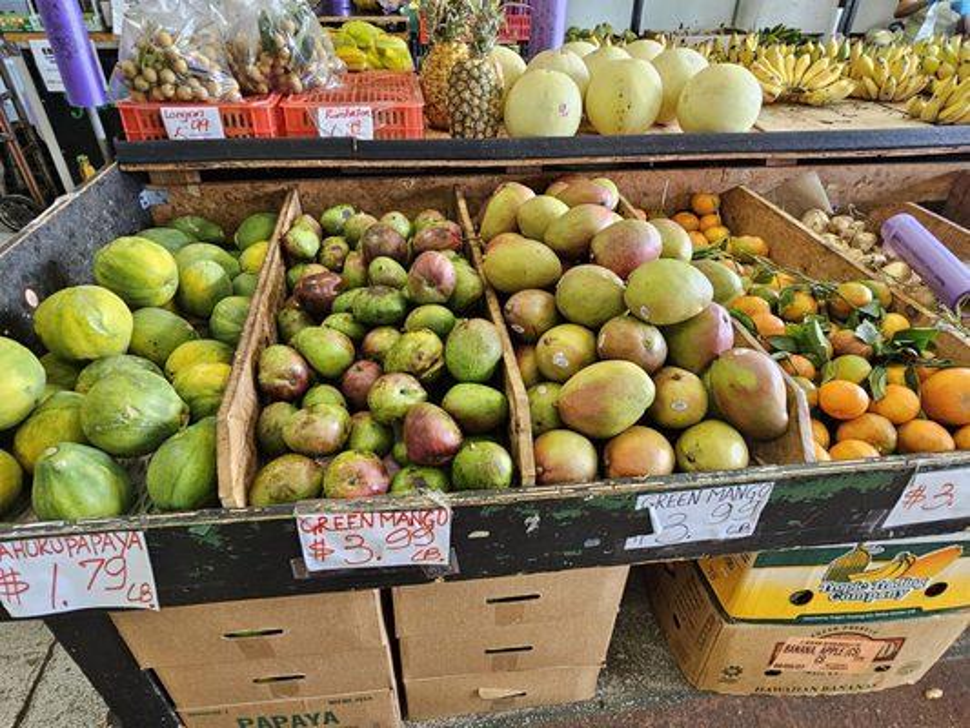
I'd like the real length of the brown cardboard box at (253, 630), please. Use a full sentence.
The actual length of the brown cardboard box at (253, 630) is close to 1.2 feet.
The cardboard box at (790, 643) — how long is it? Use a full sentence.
The longest visible dimension of the cardboard box at (790, 643) is 1.7 feet.
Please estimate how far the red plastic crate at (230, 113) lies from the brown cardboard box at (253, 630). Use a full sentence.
The vector from the red plastic crate at (230, 113) to the brown cardboard box at (253, 630) has a length of 3.4 feet.
